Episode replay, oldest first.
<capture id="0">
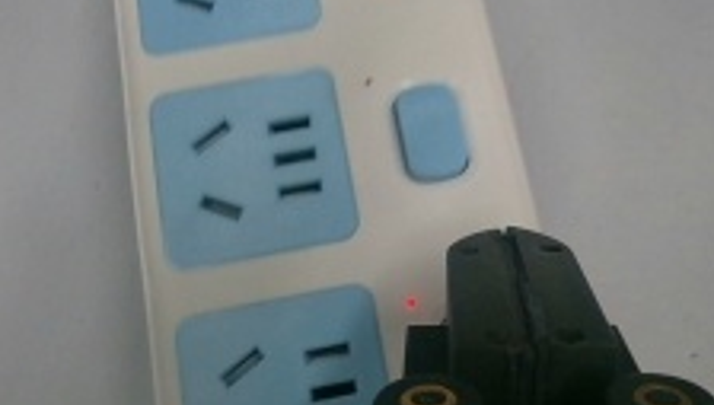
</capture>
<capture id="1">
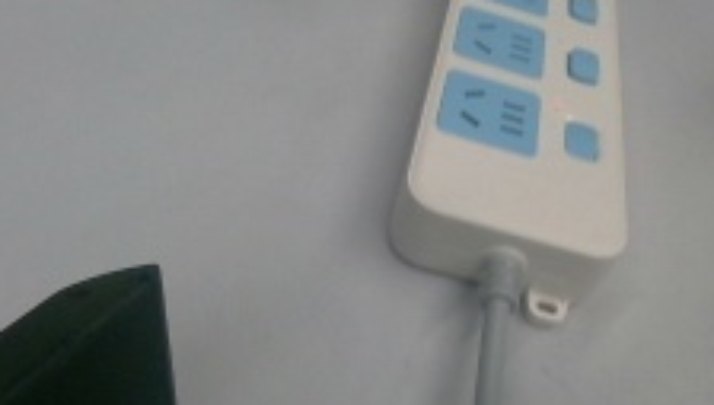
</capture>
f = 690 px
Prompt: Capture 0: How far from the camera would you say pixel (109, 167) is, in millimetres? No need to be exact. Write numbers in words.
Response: One hundred sixty-seven millimetres.

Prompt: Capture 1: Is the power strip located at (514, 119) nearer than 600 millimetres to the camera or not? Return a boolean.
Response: True

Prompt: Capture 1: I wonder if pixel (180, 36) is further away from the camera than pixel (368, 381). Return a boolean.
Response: True

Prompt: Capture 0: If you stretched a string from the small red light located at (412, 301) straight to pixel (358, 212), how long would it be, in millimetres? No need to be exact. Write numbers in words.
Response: Nineteen millimetres.

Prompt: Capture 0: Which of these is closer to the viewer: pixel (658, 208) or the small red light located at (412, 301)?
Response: The small red light located at (412, 301).

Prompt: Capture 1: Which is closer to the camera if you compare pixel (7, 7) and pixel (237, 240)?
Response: Pixel (237, 240).

